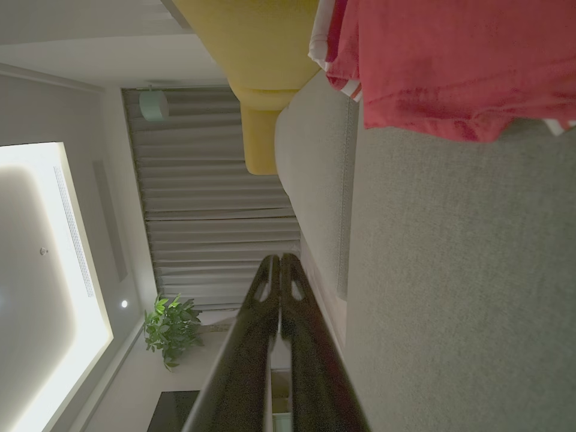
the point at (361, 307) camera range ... 1.1 ft
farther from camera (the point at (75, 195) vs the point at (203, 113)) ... the point at (203, 113)
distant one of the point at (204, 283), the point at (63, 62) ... the point at (204, 283)
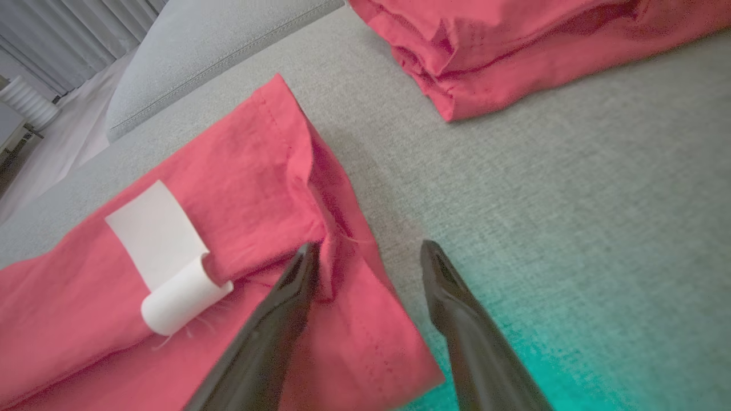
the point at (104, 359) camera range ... 0.4 ft
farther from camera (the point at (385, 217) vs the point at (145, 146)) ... the point at (145, 146)
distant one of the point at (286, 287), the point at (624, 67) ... the point at (624, 67)
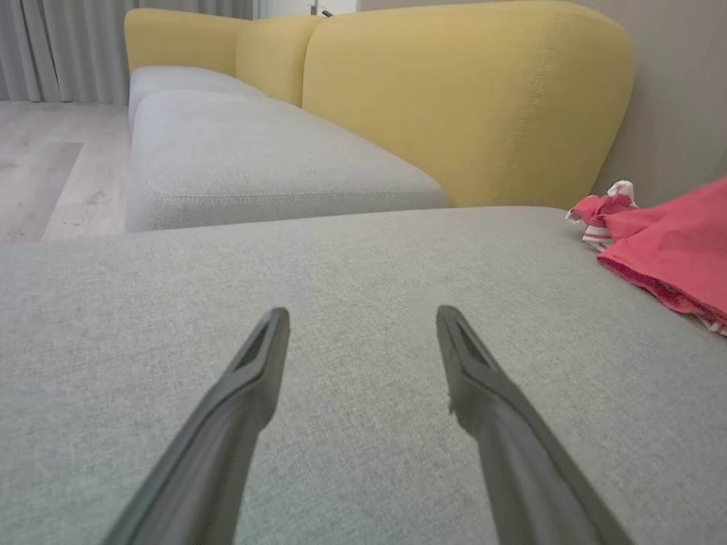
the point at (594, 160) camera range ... 2.5 ft
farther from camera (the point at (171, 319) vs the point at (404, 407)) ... the point at (171, 319)
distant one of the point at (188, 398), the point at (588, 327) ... the point at (588, 327)
